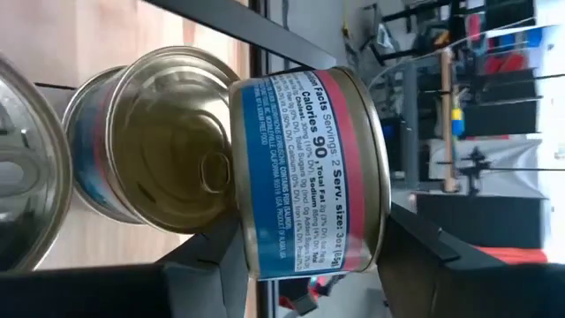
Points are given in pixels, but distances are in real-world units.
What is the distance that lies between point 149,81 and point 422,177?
3406 millimetres

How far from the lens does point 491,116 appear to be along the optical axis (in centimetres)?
314.8

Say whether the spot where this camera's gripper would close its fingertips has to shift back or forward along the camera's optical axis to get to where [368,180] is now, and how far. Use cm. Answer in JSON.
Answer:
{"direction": "back", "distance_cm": 2.6}

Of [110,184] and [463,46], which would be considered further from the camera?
[463,46]

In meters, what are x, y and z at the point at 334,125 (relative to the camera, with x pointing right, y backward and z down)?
(0.014, -0.085, -0.010)

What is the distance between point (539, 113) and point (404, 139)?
178.0cm

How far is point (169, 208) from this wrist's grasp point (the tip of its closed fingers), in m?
0.056

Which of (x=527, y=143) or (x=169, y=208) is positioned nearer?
(x=169, y=208)

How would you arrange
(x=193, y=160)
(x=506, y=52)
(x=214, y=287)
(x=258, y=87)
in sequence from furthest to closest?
(x=506, y=52)
(x=193, y=160)
(x=258, y=87)
(x=214, y=287)

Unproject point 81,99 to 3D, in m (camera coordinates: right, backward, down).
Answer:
(-0.109, -0.151, -0.032)

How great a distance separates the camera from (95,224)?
0.204 metres

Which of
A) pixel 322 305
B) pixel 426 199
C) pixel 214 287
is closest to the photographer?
pixel 214 287

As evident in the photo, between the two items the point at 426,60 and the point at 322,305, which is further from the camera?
the point at 426,60

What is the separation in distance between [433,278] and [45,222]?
11.4 centimetres

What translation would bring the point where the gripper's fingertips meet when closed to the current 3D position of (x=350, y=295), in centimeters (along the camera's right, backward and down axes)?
(63.8, -284.5, 138.0)

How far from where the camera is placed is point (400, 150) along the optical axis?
8.936 ft

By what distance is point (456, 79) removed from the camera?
9.690ft

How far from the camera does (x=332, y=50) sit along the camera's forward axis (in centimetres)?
254.1

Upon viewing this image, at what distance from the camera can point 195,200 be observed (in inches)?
4.44

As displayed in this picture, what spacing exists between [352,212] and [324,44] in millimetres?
2548

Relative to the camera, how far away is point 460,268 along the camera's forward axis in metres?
0.058

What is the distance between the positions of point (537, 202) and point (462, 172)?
137.3 cm

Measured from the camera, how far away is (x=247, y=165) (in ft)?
0.268

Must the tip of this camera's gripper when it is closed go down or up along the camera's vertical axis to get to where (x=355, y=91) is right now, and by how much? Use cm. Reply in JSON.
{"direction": "up", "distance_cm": 4.0}

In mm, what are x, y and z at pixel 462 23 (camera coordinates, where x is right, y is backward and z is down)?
(1665, -2728, -1303)

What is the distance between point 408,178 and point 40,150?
3033 mm

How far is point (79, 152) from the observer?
0.430 ft
